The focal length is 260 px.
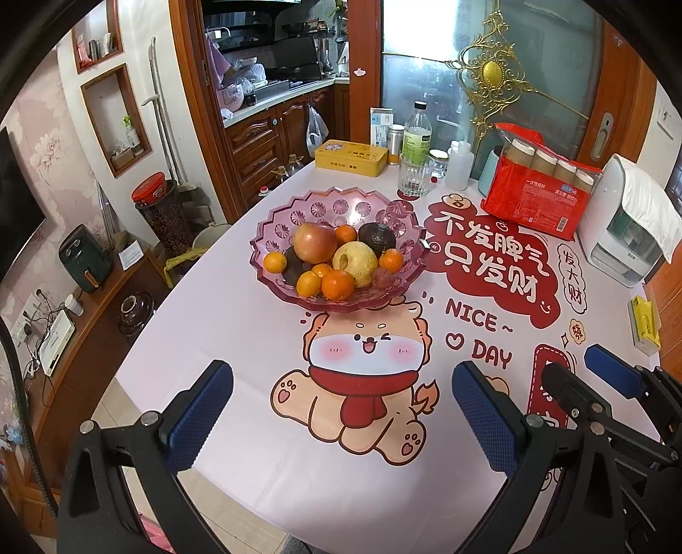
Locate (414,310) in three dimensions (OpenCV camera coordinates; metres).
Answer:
(0.115, 0.033, 0.392)

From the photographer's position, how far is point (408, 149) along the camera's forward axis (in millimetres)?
593

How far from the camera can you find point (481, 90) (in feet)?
1.506

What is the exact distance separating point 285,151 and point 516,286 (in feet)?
5.432

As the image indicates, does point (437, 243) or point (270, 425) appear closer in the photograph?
point (270, 425)

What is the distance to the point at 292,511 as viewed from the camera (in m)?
0.227

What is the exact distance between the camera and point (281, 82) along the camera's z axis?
1287mm

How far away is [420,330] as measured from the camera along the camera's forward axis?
371mm

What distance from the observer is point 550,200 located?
17.03 inches

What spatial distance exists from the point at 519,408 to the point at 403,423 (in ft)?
0.593

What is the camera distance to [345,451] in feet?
0.904

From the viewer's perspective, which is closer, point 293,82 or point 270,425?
point 270,425

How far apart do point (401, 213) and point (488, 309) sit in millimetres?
222

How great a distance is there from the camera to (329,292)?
34.7 centimetres

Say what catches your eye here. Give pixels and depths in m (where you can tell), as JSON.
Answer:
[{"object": "pink glass fruit bowl", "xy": [298, 213]}, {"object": "tablecloth", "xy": [238, 324], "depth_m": 0.386}]

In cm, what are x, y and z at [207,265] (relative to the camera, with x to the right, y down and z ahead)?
(-25.5, -4.6, 46.4)

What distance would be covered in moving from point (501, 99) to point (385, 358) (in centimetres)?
69.4

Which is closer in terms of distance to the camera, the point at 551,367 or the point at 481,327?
the point at 551,367
